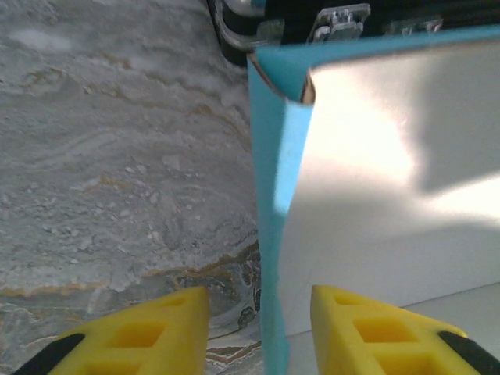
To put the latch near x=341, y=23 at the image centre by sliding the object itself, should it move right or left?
left

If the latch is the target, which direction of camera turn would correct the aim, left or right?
right

